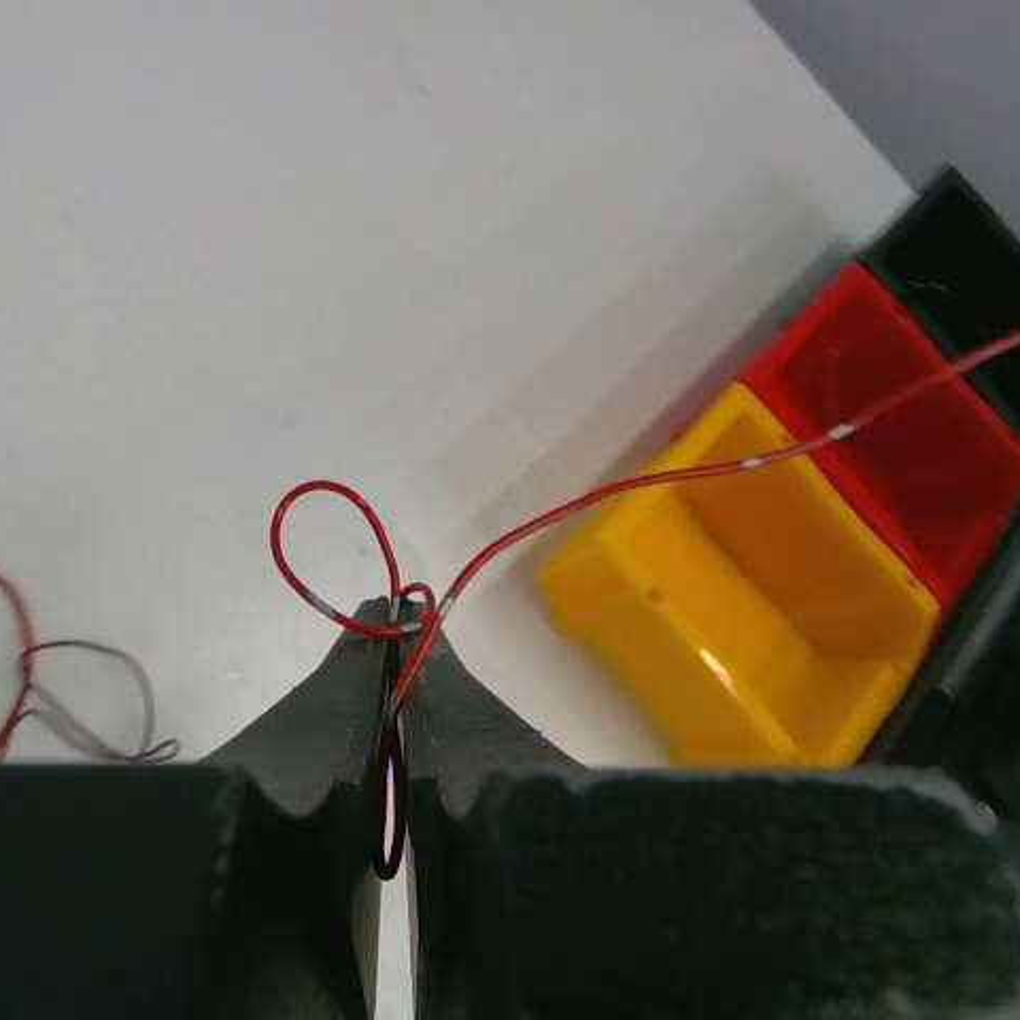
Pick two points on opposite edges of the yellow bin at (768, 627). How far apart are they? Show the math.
Real size: about 13.0 cm
Edges: (648, 707), (857, 516)
Size in pixels = sqrt((857 - 648)^2 + (707 - 516)^2) = 283 px
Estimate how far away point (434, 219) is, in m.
0.45
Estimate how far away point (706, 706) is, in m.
0.36
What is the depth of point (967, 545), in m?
0.45
